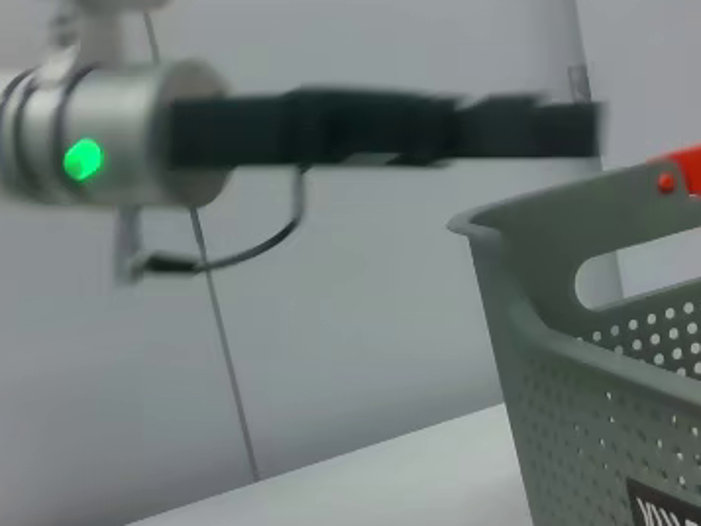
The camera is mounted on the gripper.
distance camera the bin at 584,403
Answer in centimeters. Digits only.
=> 44.6
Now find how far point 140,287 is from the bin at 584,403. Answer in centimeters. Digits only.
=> 45.7
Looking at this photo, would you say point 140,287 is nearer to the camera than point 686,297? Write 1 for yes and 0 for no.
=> 0
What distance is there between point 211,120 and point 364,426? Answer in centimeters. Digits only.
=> 46.1
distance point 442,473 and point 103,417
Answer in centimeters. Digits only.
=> 24.6
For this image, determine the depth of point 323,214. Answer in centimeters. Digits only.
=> 86.6
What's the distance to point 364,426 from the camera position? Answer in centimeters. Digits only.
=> 90.2
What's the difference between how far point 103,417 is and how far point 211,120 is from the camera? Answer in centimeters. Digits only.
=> 35.9
